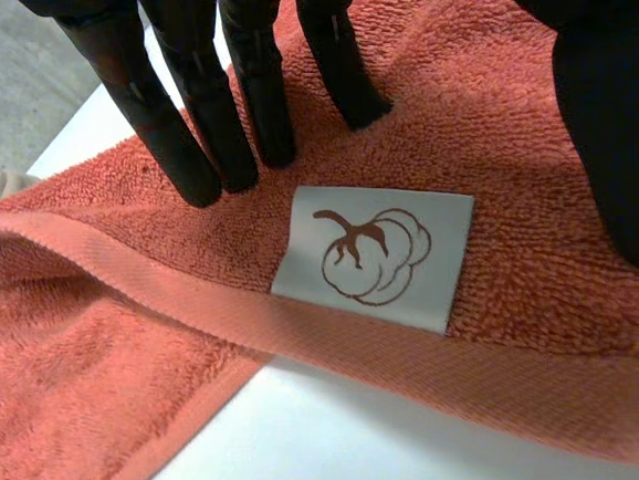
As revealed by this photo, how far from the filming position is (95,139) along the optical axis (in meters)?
0.476

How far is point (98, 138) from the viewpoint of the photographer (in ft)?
1.552

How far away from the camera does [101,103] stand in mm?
560

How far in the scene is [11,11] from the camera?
1.796 feet

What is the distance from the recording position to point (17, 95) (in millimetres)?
563

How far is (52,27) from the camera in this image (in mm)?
581
